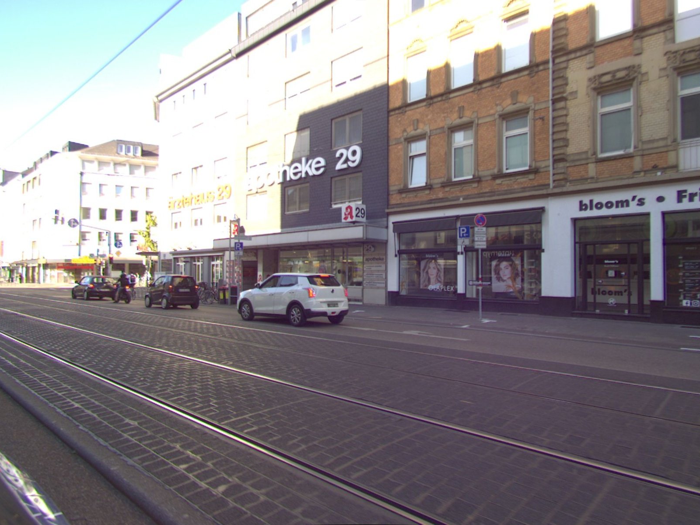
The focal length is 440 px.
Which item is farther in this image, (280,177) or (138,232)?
(138,232)

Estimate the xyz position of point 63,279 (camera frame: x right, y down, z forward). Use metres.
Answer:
(-37.90, 2.16, 59.11)

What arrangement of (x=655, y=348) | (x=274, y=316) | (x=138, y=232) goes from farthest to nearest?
(x=138, y=232) > (x=274, y=316) > (x=655, y=348)

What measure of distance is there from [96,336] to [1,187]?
3677 inches

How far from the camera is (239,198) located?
95.3ft

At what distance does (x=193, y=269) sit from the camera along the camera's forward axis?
33.6 metres

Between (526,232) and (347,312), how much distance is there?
868 centimetres

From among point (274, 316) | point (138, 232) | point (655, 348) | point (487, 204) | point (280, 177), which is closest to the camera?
point (655, 348)

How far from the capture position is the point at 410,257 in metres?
21.3

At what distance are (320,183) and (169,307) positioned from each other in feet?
31.9

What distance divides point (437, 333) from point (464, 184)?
7992 millimetres

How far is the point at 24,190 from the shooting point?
239 ft

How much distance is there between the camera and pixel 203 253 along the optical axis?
104 ft

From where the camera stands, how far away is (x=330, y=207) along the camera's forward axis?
22998 mm

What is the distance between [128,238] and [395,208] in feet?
165

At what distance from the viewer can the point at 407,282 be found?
21108 millimetres

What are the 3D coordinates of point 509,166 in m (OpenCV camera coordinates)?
(6.16, -3.59, 16.61)

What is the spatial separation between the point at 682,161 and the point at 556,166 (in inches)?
141

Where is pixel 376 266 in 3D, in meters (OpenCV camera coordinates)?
(1.25, 0.18, 20.80)

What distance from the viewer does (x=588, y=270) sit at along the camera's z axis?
18.2 m

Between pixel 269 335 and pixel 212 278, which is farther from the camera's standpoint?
pixel 212 278

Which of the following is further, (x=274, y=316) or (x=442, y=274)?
(x=442, y=274)

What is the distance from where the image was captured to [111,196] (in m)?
58.5
